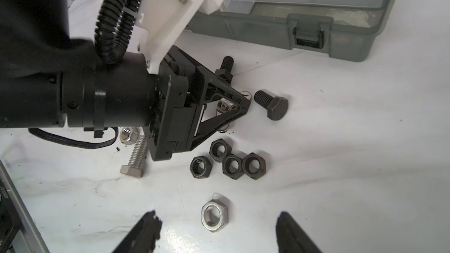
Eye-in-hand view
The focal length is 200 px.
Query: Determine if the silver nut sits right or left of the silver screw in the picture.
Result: Right
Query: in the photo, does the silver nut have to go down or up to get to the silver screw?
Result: Up
